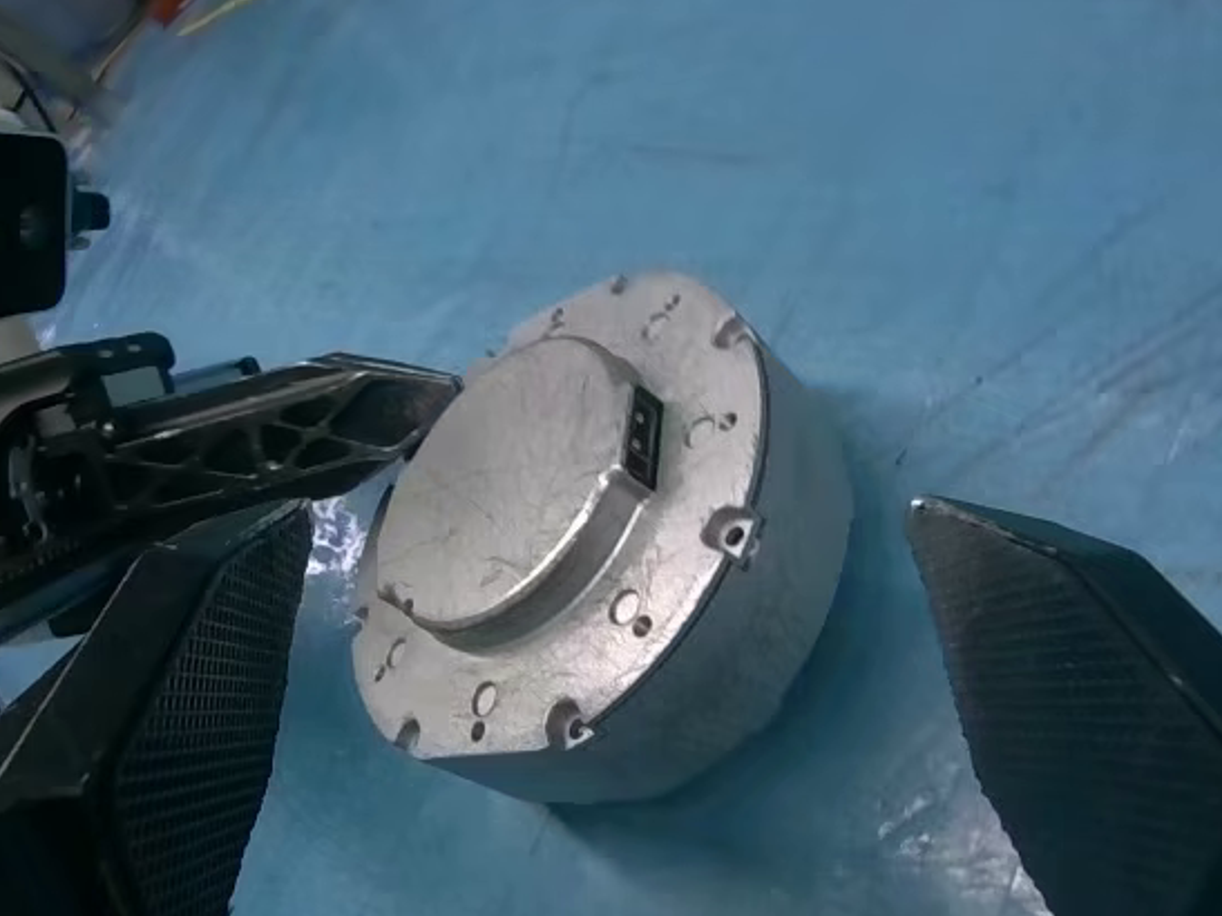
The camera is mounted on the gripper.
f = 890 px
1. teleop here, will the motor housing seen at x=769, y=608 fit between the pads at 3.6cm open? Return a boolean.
false
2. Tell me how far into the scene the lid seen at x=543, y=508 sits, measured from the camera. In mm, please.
137mm or so.
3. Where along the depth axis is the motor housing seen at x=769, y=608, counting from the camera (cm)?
About 12.7cm.
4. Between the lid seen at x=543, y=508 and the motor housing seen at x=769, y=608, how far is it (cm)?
Around 3.6cm, point to point.
